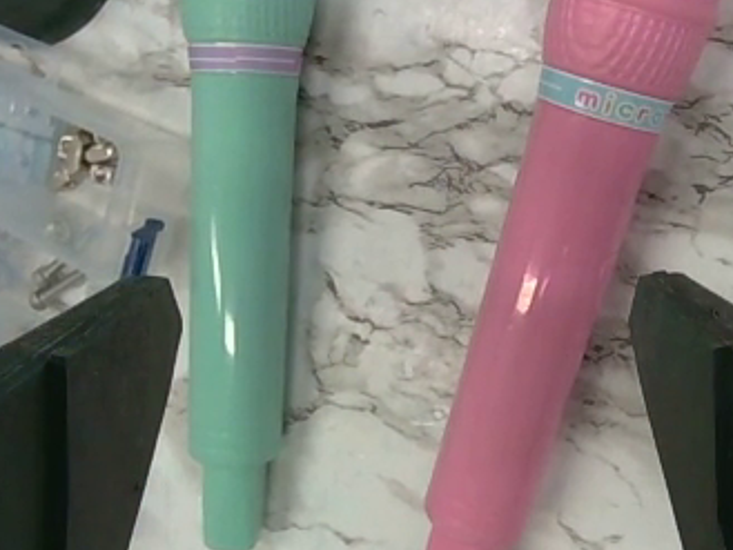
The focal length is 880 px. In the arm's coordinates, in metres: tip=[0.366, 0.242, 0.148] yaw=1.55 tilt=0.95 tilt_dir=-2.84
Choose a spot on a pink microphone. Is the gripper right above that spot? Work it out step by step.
Pink microphone: at (589, 199)
Spot straight below the gripper: (558, 255)
Error right in the image ≈ 0.009 m
Error up in the image ≈ 0.015 m
Image right, in the arm's axes = (cos(yaw), sin(yaw)) = (cos(1.55), sin(1.55)) = (0.021, 1.000)
Image up, in the arm's axes = (-sin(yaw), cos(yaw)) = (-1.000, 0.021)
Move = error right · image right + error up · image up = 0.009 · (0.021, 1.000) + 0.015 · (-1.000, 0.021) = (-0.015, 0.009) m
New position = tip + move = (0.366, 0.242) + (-0.015, 0.009) = (0.351, 0.251) m
Length of the move = √((-0.015)² + 0.009²) = 0.017 m
Lined up (within 0.02 m)? 0.017 < 0.02, so yes
